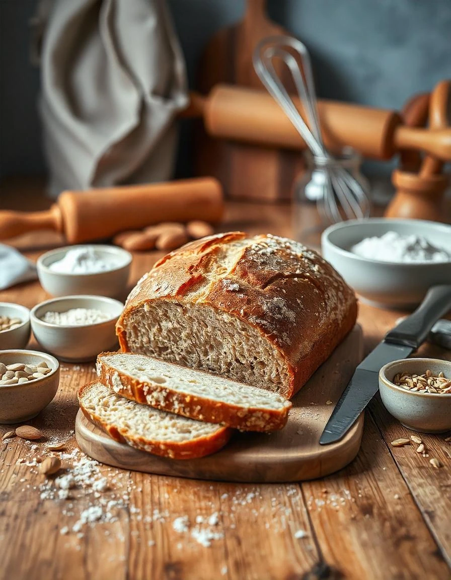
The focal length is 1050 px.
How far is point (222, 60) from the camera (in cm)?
138.2
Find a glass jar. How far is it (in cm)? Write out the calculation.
Pixel: (314, 197)
Endpoints: (297, 239), (347, 149)
Size in the image = sqrt((347 - 297)^2 + (239 - 149)^2) = 103 px
Actual size ≈ 11.7 cm
Distance from the camera = focal length * actual size / size in the image = 1050 * 11.7 / 103 = 119.3 cm
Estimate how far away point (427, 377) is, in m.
0.827
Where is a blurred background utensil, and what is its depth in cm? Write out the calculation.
Pixel: (335, 175)
Endpoints: (270, 38), (351, 218)
Size in the image = sqrt((351 - 270)^2 + (218 - 38)^2) = 197 px
Actual size ≈ 23.4 cm
Distance from the camera = focal length * actual size / size in the image = 1050 * 23.4 / 197 = 124.7 cm
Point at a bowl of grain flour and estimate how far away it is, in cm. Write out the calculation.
Pixel: (84, 270)
Endpoints: (38, 271), (129, 269)
Size in the image = sqrt((129 - 38)^2 + (271 - 269)^2) = 91 px
Actual size ≈ 8.7 cm
Distance from the camera = focal length * actual size / size in the image = 1050 * 8.7 / 91 = 100.4 cm
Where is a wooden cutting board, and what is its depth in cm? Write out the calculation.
Pixel: (258, 448)
Endpoints: (89, 455), (363, 416)
Size in the image = sqrt((363 - 89)^2 + (455 - 416)^2) = 277 px
Actual size ≈ 20.3 cm
Distance from the camera = focal length * actual size / size in the image = 1050 * 20.3 / 277 = 76.9 cm
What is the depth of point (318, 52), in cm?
137.1
